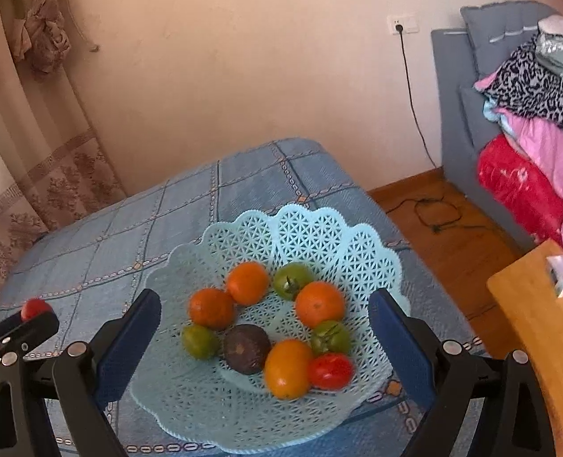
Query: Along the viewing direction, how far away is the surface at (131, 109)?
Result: 97.7 cm
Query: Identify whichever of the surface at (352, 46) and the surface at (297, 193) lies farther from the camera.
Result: the surface at (352, 46)
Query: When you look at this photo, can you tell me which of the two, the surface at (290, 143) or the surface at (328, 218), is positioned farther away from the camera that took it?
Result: the surface at (290, 143)
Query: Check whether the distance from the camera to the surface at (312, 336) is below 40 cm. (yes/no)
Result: yes
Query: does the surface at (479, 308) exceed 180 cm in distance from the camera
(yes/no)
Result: no
